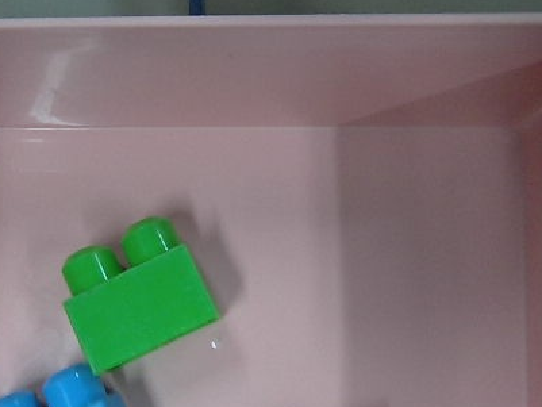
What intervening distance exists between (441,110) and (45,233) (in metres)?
0.208

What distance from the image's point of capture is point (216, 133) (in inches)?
13.07

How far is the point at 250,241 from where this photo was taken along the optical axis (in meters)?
0.323

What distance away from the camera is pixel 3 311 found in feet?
1.028

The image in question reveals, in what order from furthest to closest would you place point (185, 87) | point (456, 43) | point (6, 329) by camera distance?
1. point (6, 329)
2. point (185, 87)
3. point (456, 43)

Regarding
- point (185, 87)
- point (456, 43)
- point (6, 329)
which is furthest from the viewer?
point (6, 329)

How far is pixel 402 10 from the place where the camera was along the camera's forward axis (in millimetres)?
347

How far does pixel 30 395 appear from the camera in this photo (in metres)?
0.288

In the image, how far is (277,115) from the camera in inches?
12.51

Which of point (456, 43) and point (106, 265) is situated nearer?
point (456, 43)

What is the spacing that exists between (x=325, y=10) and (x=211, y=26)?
0.128 m

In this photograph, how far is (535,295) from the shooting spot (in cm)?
31.2

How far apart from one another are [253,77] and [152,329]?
0.121m

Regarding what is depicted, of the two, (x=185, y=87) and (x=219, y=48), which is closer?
(x=219, y=48)

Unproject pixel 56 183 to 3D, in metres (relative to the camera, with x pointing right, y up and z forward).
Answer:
(-0.113, 0.011, 0.325)

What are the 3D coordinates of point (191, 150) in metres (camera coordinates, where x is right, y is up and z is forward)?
(-0.042, 0.028, 0.330)

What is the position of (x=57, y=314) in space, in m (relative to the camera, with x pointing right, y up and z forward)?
(-0.110, -0.057, 0.314)

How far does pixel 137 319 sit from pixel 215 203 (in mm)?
76

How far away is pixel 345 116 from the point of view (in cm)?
32.1

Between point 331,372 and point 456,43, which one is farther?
point 331,372

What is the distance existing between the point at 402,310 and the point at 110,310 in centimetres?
14.4

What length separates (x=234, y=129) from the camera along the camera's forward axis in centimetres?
33.2

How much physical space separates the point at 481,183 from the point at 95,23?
0.205m
